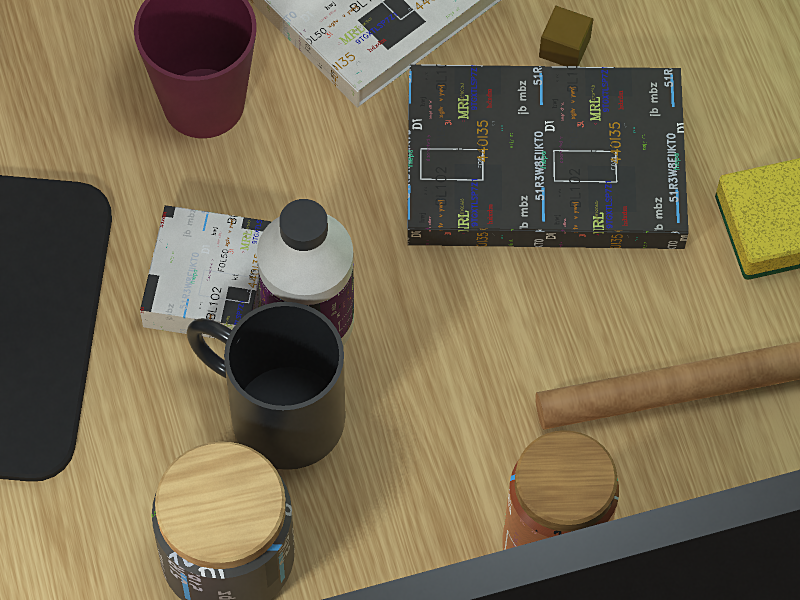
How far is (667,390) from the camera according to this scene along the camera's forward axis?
5.372 ft

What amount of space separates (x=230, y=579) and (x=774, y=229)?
446 mm

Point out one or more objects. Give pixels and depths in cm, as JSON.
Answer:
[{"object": "cube", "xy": [565, 37], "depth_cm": 175.1}, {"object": "book", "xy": [546, 157], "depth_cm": 171.3}]

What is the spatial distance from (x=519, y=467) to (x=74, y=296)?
35.1 centimetres

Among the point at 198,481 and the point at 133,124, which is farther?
the point at 133,124

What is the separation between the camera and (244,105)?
1752 mm

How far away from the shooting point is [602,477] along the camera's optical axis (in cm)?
150.6

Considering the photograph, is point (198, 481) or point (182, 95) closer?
point (198, 481)

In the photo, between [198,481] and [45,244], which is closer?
[198,481]

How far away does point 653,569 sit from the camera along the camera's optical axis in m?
1.257

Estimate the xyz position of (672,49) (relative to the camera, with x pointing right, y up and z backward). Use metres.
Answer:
(0.194, 0.178, -1.781)

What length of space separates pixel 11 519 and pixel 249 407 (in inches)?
7.17

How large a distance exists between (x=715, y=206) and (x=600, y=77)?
0.395 ft

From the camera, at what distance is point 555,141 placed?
67.67 inches

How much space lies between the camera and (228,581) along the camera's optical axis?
1528 mm

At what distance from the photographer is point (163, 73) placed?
1654 millimetres

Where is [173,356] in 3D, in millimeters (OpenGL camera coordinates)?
(-151, -38, -1670)

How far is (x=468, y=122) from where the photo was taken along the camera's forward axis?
1725mm
